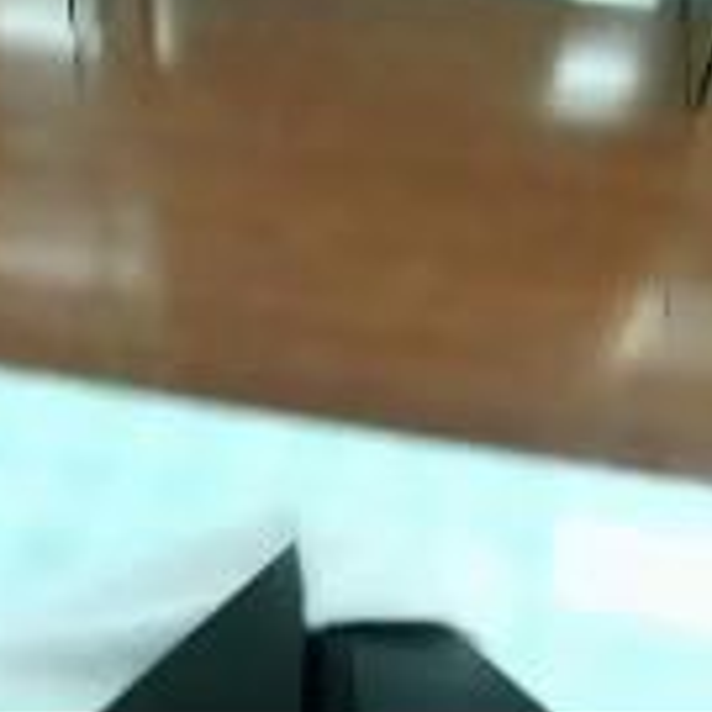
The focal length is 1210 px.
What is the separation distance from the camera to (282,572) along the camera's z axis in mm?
177

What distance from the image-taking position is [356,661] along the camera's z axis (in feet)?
0.51

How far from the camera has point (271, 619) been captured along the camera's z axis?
158mm

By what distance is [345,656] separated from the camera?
6.45 inches

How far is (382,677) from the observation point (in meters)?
0.14
